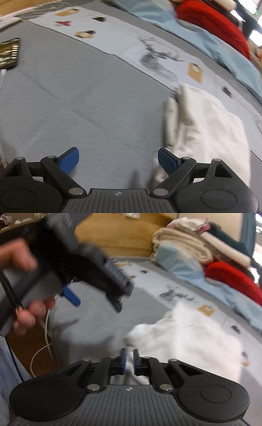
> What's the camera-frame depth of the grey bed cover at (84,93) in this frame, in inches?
10.8
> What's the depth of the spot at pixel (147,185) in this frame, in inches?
7.9
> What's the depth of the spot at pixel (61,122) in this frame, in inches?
8.7
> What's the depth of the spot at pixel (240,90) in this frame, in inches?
22.9
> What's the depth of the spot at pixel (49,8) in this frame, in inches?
20.7
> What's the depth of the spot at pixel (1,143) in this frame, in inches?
6.3
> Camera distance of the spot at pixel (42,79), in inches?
10.4
